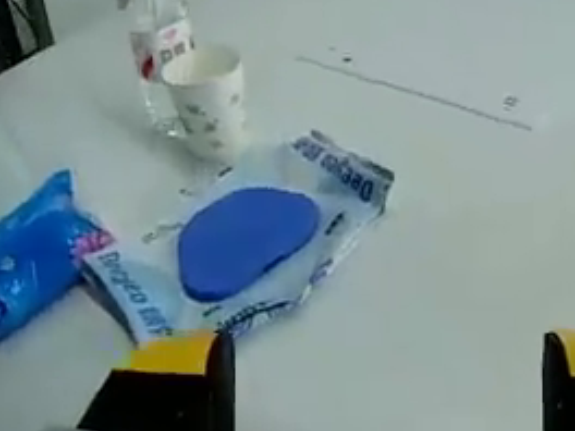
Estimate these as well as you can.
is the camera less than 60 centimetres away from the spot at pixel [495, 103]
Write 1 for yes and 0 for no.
1

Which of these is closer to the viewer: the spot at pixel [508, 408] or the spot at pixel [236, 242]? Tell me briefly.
It's the spot at pixel [508, 408].

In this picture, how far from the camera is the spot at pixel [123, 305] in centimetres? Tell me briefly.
Roughly 27.8 centimetres from the viewpoint.

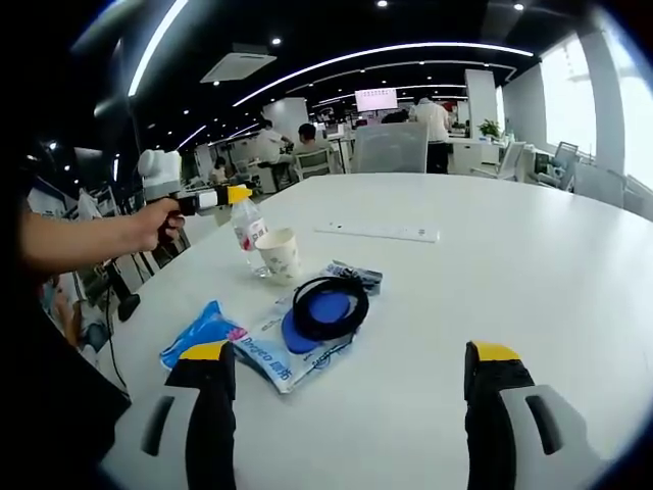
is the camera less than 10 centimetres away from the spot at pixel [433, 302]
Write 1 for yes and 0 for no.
0

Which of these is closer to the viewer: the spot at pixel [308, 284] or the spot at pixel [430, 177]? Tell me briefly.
It's the spot at pixel [308, 284].

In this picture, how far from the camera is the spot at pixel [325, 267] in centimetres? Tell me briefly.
Roughly 36.5 centimetres from the viewpoint.

